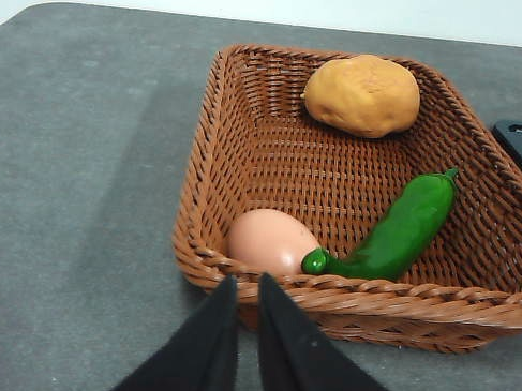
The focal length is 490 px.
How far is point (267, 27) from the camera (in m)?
0.711
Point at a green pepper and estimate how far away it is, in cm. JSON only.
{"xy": [396, 230], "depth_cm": 27.8}
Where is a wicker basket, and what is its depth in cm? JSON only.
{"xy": [207, 150], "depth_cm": 28.2}
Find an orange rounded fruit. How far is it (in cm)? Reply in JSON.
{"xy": [361, 94], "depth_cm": 37.8}
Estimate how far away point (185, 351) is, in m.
0.085
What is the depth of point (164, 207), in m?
0.332
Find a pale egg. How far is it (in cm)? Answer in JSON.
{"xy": [270, 239], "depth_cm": 24.4}
